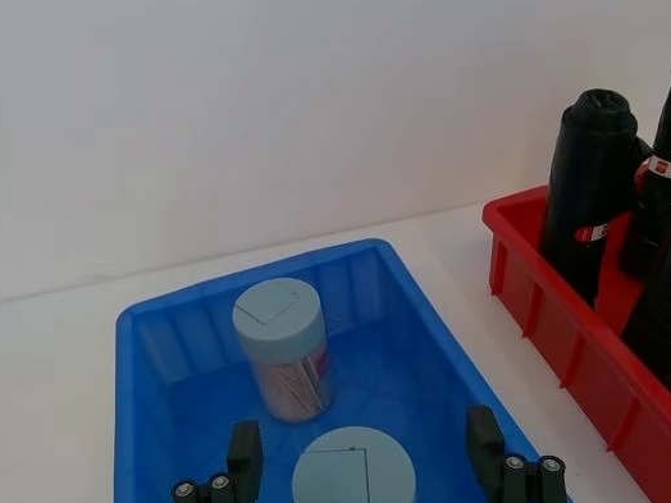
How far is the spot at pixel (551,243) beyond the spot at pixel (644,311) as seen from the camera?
about 2.0 inches
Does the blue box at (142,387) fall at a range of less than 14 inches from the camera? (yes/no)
yes
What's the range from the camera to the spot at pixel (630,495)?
about 10.3 inches
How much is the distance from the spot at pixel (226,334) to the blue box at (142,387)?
about 2.8 inches
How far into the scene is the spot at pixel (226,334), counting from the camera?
about 13.2 inches
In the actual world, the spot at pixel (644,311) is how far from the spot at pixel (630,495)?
about 3.9 inches
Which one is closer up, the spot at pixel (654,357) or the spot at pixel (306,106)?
the spot at pixel (654,357)
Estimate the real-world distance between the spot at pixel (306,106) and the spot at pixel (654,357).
about 11.6 inches
